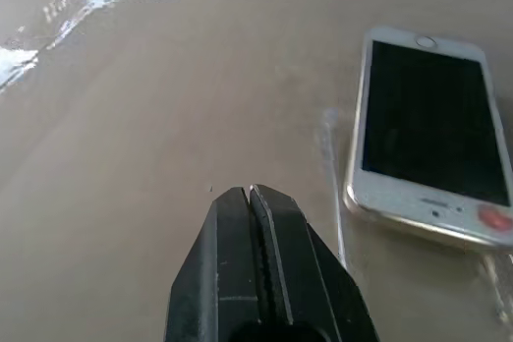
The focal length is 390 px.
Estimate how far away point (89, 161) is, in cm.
14.8
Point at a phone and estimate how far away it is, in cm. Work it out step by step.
Pixel: (432, 132)
Edge pixels: (354, 127), (507, 150)
Span in the image = √((507 - 354)² + (150 - 127)²) = 155 px
Physical span ≈ 5.8 cm
Depth = focal length · physical span / span in the image = 390 · 5.8 / 155 = 14.6 cm
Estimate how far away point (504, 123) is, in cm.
17.1
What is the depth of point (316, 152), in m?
0.154
